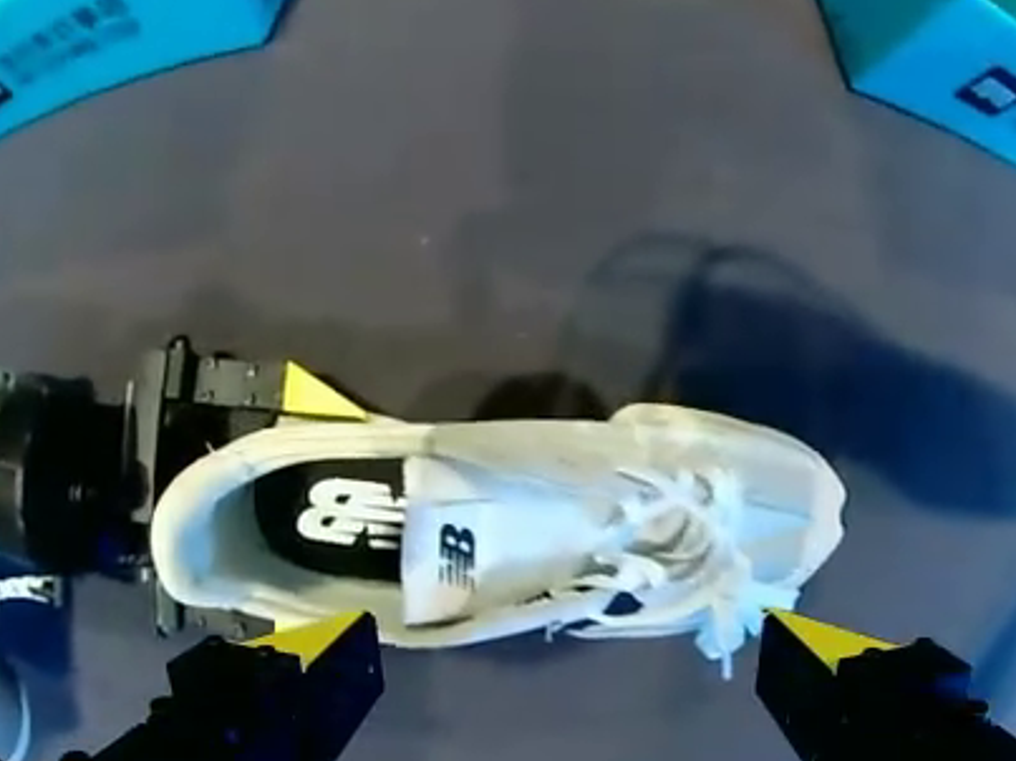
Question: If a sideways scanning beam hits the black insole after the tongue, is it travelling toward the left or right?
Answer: left

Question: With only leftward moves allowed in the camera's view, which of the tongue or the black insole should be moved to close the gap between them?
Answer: the tongue

